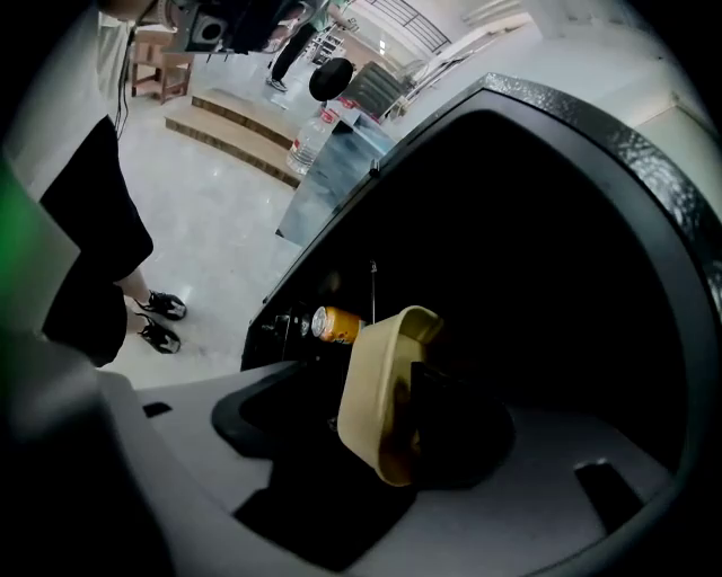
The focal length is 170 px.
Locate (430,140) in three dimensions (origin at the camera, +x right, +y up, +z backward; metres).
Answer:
(0.042, 0.088, -0.081)

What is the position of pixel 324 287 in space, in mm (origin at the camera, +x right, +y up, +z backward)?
(-54, -5, -251)

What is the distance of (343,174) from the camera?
0.677 meters

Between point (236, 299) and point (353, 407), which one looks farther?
point (236, 299)

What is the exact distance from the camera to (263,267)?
36.32 inches

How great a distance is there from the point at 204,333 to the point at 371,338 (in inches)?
36.59

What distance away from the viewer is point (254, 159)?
1028mm

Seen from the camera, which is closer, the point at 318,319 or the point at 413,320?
the point at 413,320

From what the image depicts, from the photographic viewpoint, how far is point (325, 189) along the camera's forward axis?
0.753m

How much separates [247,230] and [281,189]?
49.7 centimetres

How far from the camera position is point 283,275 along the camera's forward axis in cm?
28.4

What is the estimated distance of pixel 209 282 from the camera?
707mm

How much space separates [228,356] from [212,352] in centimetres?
7.9

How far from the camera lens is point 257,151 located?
1.033 meters

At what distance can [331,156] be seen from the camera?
606 mm

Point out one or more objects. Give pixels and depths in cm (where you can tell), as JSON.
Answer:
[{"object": "shoes", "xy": [159, 336]}, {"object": "can", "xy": [336, 327], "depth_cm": 28.0}, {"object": "container", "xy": [385, 348], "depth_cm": 9.0}]

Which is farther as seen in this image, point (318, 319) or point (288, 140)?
point (288, 140)

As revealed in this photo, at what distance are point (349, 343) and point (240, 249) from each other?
0.938 metres
